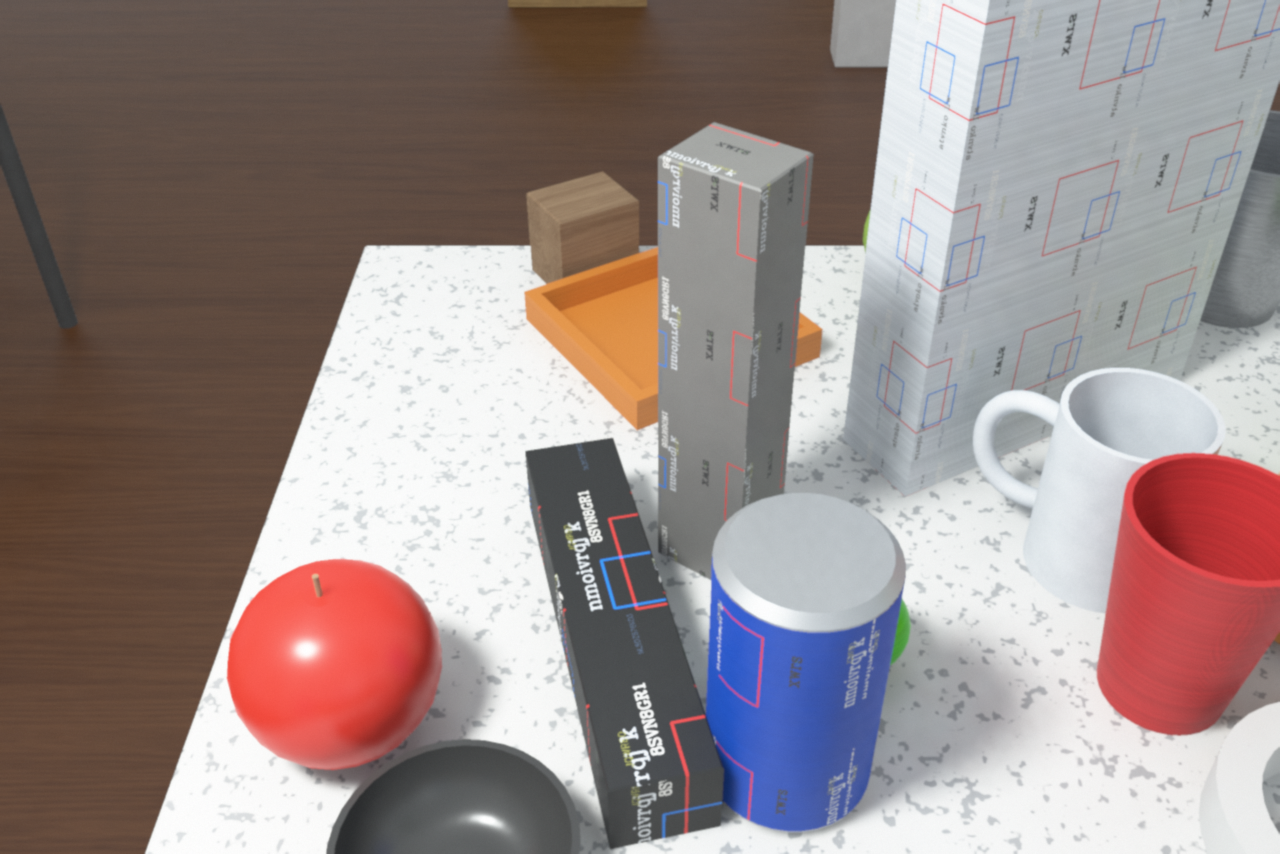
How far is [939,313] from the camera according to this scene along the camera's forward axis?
1.818ft

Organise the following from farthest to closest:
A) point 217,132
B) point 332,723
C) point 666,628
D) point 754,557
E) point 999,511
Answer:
point 217,132, point 999,511, point 666,628, point 332,723, point 754,557

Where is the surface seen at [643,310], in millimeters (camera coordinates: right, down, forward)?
(2, -71, 752)

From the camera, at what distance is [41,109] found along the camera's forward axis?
258.1 centimetres

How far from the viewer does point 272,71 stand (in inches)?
107.20

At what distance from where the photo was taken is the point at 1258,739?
478 mm

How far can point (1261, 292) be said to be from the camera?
717 millimetres

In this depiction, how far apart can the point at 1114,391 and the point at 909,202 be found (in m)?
0.13

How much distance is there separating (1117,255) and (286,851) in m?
0.46

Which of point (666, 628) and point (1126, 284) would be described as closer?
point (666, 628)

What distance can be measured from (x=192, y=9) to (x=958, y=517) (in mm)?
2913

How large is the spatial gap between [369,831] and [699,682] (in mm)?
151

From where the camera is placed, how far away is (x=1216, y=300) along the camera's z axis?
0.73m

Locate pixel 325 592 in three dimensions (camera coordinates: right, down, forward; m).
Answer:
(-0.120, 0.063, 0.471)

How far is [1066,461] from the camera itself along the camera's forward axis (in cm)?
53.4

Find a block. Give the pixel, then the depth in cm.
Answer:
[581, 226], 73.9 cm

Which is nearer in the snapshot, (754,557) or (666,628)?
(754,557)

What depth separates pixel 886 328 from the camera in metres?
0.59
